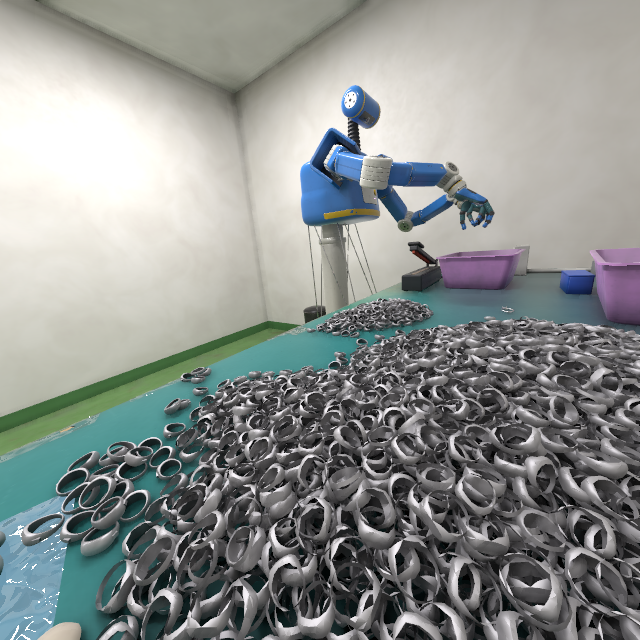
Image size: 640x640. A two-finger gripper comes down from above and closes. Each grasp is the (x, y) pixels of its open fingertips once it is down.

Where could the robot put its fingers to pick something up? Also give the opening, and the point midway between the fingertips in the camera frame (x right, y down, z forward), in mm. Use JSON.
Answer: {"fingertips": [[166, 420], [185, 397]], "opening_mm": 55, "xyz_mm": [-202, 124, 368]}

